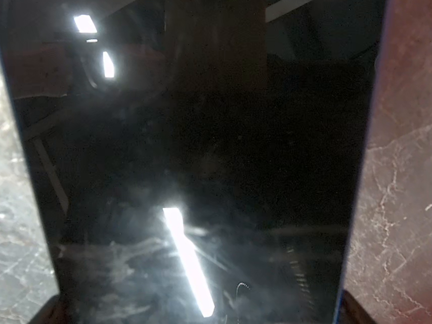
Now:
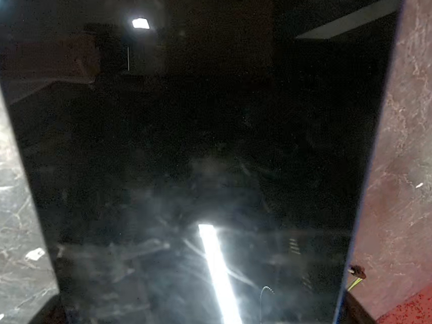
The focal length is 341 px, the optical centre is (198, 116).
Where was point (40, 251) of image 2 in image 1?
out of view
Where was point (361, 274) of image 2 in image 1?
out of view
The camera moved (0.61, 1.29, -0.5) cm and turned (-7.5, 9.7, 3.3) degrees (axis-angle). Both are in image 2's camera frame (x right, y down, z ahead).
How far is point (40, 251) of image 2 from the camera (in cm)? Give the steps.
Match in image 1: out of view, so can't triangulate
Estimated depth ≈ 14.1 cm
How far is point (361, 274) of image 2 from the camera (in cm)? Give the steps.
Match in image 1: out of view, so can't triangulate
Estimated depth ≈ 36.6 cm
